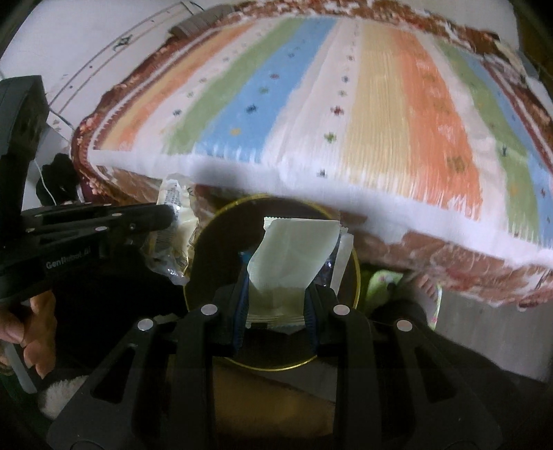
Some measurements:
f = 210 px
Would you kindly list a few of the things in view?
Striped cloth, round bin, wrappers, black gripper, hand
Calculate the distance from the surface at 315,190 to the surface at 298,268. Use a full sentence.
The segment joining the surface at 315,190 and the surface at 298,268 has a length of 17.3 centimeters.
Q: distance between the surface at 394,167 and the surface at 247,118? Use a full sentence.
The actual distance between the surface at 394,167 and the surface at 247,118 is close to 23.3 centimeters.
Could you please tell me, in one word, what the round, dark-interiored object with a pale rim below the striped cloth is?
Bin
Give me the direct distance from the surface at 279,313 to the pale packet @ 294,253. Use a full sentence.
Taking depth into account, the surface at 279,313 and the pale packet @ 294,253 are 3.4 centimeters apart.
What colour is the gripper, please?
The gripper is black.
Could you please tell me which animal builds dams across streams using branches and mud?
Beavers build dams across streams using branches and mud.
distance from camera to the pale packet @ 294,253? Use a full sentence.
The distance from the camera to the pale packet @ 294,253 is 11.5 centimeters.
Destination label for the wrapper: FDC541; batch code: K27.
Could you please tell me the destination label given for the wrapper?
It is FDC541.
